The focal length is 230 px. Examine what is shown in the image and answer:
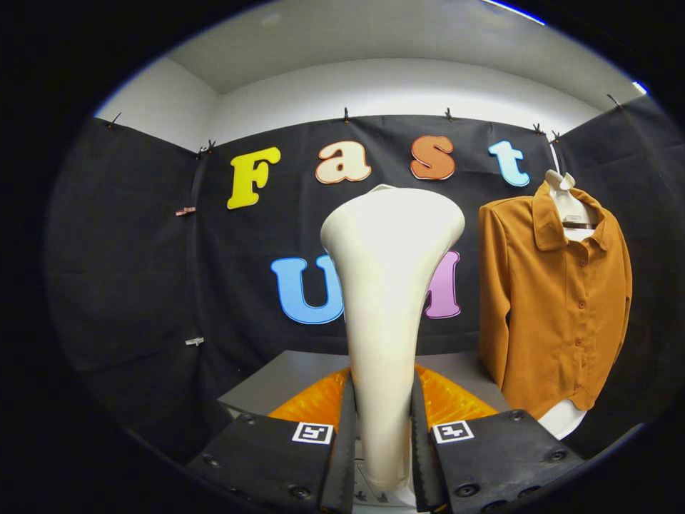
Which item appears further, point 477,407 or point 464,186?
point 464,186

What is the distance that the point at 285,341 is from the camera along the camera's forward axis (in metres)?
0.990

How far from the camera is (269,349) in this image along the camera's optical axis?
3.282 feet

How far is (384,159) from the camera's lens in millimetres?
955

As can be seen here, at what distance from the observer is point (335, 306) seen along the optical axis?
3.153ft

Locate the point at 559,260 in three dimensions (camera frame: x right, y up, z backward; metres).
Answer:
(0.411, -0.001, -0.306)

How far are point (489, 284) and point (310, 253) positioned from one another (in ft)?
2.429

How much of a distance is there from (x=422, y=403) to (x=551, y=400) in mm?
506

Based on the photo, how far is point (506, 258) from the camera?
34.5 centimetres

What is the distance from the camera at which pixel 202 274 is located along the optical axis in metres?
1.027

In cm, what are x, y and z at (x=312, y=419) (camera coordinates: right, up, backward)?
(-1.7, -7.9, -7.6)

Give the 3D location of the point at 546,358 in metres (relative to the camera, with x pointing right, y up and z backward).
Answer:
(0.392, -0.231, -0.285)

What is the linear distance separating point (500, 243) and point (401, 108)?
104.5 cm

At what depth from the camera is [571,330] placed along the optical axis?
0.907 ft

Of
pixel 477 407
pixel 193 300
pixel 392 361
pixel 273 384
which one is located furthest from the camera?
pixel 193 300

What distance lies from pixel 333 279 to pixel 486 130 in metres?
1.162

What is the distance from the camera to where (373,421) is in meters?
0.092

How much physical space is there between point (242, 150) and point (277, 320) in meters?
0.978

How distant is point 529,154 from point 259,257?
1503 millimetres

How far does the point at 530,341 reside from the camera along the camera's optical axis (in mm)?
305

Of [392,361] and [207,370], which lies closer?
[392,361]

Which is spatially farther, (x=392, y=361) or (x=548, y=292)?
(x=548, y=292)

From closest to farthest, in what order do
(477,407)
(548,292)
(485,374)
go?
(477,407) < (548,292) < (485,374)
